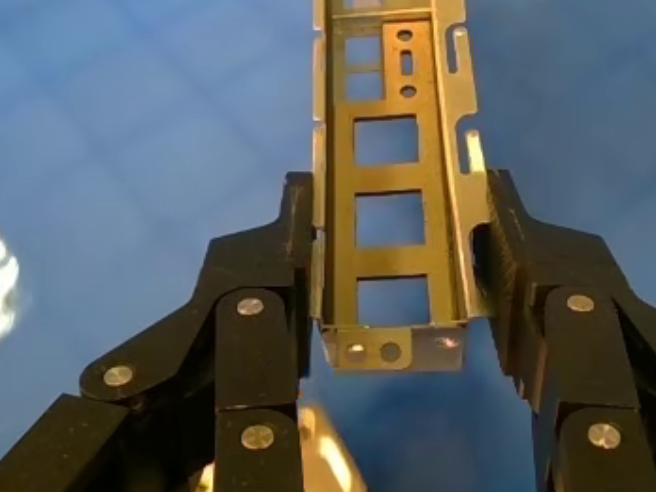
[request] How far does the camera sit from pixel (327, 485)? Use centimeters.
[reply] That's 16.7 centimeters.
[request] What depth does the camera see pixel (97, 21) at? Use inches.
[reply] That's 9.9 inches.
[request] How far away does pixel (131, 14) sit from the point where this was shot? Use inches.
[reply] 10.0 inches.
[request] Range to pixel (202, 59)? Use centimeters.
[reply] 24.1 centimeters.
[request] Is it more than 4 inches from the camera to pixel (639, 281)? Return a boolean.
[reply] true
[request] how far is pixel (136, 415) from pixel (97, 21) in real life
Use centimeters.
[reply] They're about 18.0 centimeters apart.
